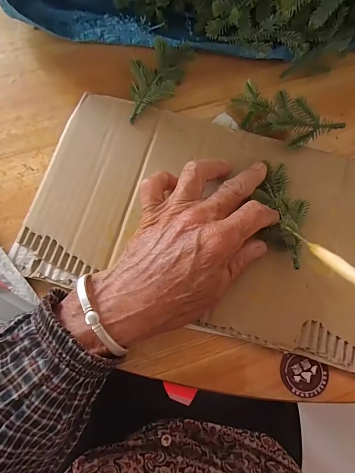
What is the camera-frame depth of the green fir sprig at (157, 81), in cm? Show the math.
Opposite edges: (133, 110), (194, 55)
Actual size parallel to the image plane ≈ 7.2 cm
Size in pixels = sqrt((194 - 133)^2 + (110 - 55)^2) = 82 px
Focal length ≈ 300 px
Depth = focal length * actual size / size in pixels = 300 * 7.2 / 82 = 26.3 cm
